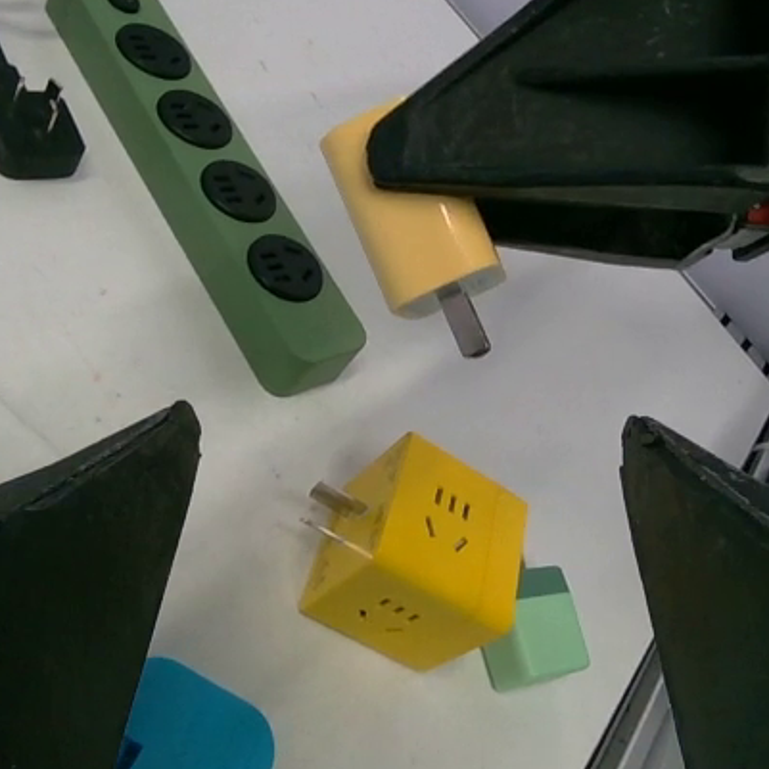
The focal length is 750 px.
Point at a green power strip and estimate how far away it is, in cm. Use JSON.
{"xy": [282, 307], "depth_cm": 32.6}
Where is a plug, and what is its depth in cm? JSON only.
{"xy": [27, 129], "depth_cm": 31.1}
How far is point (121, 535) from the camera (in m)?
0.115
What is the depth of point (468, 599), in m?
0.259
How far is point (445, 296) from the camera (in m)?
0.166
